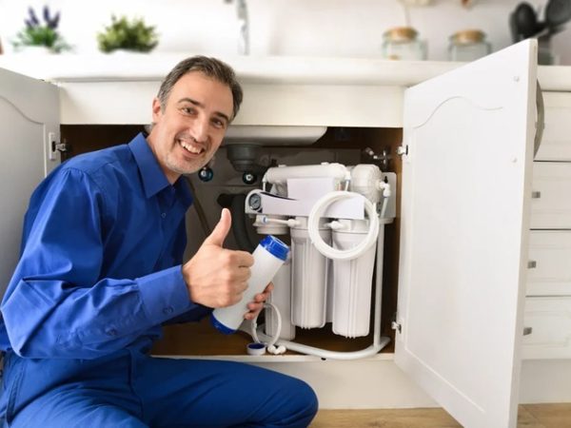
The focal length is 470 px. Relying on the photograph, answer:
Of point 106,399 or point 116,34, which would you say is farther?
point 116,34

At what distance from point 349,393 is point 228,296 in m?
0.63

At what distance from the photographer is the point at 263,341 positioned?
121 cm

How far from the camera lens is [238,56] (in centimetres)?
107

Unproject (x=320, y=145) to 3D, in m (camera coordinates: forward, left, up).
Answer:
(1.63, -0.12, 0.24)

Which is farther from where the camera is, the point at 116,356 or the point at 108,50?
the point at 108,50

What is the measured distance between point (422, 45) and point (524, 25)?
0.31 metres

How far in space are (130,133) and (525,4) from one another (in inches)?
50.4

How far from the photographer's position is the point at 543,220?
1162mm

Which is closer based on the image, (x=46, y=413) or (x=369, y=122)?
(x=46, y=413)

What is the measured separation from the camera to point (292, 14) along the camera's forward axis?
4.55 ft

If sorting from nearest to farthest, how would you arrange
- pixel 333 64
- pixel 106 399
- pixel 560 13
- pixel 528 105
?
pixel 528 105 → pixel 106 399 → pixel 333 64 → pixel 560 13

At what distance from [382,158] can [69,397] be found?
89 cm

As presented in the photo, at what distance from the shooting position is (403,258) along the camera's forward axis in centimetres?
113

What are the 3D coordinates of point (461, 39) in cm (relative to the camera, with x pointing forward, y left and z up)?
(139, -52, 52)

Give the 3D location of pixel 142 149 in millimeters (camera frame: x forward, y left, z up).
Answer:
(926, 283, 127)

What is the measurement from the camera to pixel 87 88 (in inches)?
43.7

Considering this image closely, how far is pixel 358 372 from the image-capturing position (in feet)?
3.99

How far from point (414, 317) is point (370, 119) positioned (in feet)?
1.57

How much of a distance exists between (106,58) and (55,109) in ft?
0.58

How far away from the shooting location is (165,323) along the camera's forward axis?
4.06 ft

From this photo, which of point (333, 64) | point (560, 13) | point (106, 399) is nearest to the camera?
point (106, 399)

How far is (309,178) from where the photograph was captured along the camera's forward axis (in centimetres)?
114
